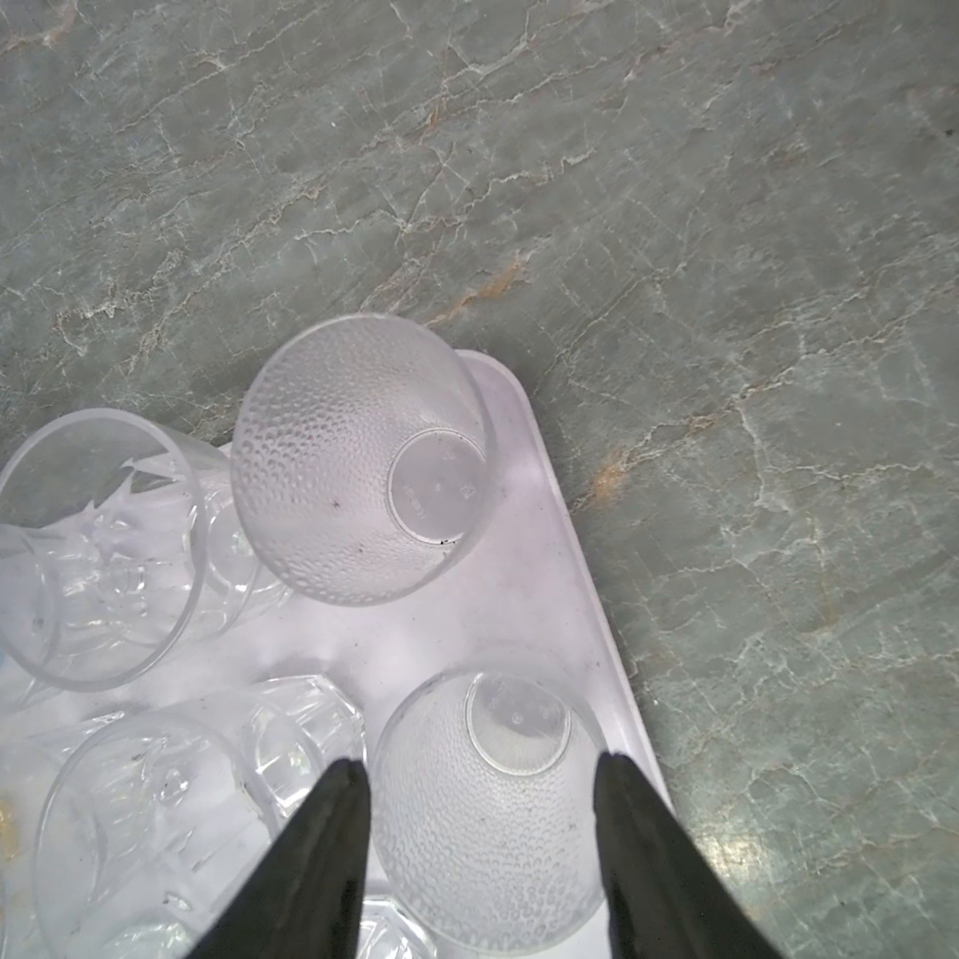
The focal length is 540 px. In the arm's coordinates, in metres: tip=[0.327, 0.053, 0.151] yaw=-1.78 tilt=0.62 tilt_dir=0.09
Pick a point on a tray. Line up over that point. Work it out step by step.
Tray: pixel (558, 582)
Spot straight below the gripper: (537, 643)
Gap right in the image ≈ 0.009 m
Gap up in the image ≈ 0.024 m
Image right, in the arm's axes = (cos(yaw), sin(yaw)) = (cos(-1.78), sin(-1.78)) = (-0.208, -0.978)
Image up, in the arm's axes = (-sin(yaw), cos(yaw)) = (0.978, -0.208)
Move = gap right * image right + gap up * image up = 0.009 * (-0.208, -0.978) + 0.024 * (0.978, -0.208) = (0.022, -0.014) m
Target = tip + move = (0.327, 0.053) + (0.022, -0.014) = (0.349, 0.039) m
Length of the move = sqrt(0.022^2 + (-0.014)^2) = 0.026 m
Already lined up (within 0.02 m)? 0.026 >= 0.02, so no
